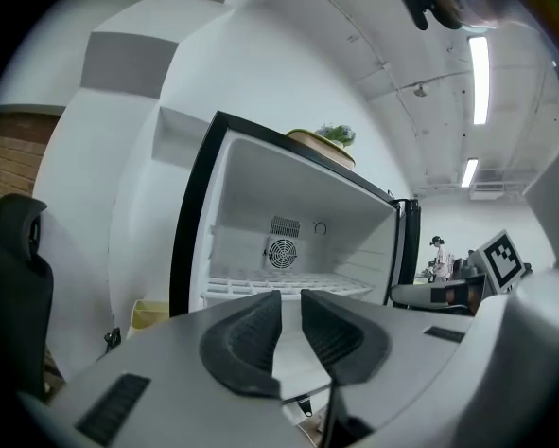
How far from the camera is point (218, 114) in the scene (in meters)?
0.134

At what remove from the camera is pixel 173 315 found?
11.5 cm

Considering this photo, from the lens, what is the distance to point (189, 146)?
1.720ft

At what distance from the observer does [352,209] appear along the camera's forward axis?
0.307m

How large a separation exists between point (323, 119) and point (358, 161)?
0.493m

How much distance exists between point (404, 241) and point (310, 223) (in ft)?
0.825

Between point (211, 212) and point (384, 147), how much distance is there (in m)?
2.318

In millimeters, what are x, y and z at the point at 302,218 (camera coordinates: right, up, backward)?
(66, 17, -408)

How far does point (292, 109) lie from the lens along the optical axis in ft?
2.172

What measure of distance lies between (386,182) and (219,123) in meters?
1.994

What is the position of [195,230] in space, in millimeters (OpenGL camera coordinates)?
(-82, -7, -129)

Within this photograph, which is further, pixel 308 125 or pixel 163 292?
pixel 308 125

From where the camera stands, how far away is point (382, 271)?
0.273 meters

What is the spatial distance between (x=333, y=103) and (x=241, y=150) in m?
1.230

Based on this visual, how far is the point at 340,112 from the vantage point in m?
0.936

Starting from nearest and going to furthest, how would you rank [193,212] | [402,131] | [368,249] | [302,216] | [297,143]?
1. [193,212]
2. [297,143]
3. [368,249]
4. [302,216]
5. [402,131]

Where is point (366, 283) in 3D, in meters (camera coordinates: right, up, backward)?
(0.214, -0.150, -0.304)

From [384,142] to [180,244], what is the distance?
8.024ft

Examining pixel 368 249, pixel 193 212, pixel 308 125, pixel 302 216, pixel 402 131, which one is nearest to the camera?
pixel 193 212

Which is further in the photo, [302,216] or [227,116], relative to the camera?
[302,216]

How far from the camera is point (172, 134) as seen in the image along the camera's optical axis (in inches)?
18.86

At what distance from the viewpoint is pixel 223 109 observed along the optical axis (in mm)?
465

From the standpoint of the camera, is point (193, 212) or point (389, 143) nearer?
point (193, 212)
